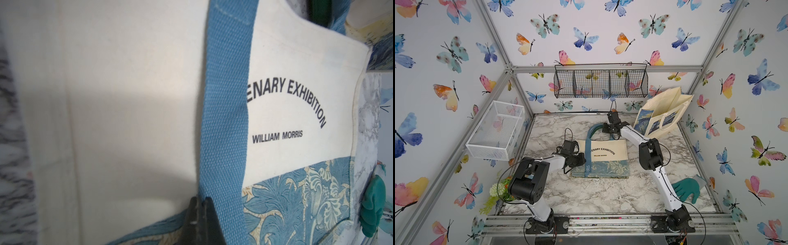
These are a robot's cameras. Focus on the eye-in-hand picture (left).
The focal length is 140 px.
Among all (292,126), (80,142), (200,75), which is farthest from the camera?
(292,126)

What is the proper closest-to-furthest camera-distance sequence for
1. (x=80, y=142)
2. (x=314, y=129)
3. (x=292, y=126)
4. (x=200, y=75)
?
(x=80, y=142)
(x=200, y=75)
(x=292, y=126)
(x=314, y=129)

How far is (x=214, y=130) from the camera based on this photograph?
94 millimetres

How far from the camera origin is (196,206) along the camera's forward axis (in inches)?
3.15

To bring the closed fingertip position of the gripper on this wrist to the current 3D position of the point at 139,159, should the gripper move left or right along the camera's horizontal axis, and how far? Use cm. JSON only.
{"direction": "left", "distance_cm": 3.4}

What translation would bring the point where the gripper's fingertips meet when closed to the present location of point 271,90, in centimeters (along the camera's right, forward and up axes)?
(6.0, 1.9, 7.7)

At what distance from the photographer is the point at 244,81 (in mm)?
97

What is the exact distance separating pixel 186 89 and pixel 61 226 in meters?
0.090

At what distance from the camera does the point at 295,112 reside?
13.6 centimetres

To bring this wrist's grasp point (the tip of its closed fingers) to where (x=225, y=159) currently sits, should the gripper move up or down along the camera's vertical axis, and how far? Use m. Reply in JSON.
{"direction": "up", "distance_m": 0.027}

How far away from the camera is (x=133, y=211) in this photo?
8.1 cm

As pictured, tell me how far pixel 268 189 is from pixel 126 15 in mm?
157

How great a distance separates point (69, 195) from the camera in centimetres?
6.7

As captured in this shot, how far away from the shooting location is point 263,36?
0.104m

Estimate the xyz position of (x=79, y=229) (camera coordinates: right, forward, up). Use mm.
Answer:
(-61, 71, -50)

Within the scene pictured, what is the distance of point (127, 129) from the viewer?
73 mm

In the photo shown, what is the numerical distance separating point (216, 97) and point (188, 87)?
0.019 m

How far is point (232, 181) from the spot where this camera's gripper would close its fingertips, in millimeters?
29

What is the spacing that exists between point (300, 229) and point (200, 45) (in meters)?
0.215

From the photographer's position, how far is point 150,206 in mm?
85

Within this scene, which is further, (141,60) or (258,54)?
(258,54)

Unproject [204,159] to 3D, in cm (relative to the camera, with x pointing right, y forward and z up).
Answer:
(0.4, 9.5, -2.3)

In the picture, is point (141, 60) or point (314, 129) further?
point (314, 129)

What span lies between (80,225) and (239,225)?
0.335 ft

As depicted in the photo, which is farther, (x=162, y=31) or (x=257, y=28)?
(x=257, y=28)

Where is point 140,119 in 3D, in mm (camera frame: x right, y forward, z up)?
(-31, 74, 3)

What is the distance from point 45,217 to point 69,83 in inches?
2.33
